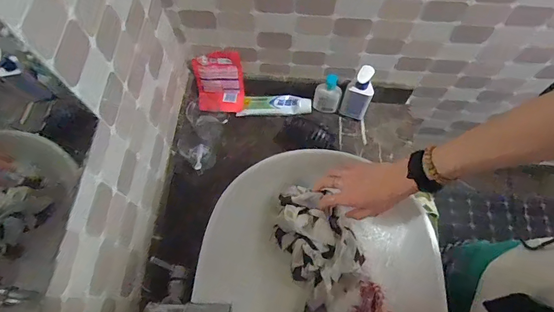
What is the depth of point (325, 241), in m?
0.62
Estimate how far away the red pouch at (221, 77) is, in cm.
81.8
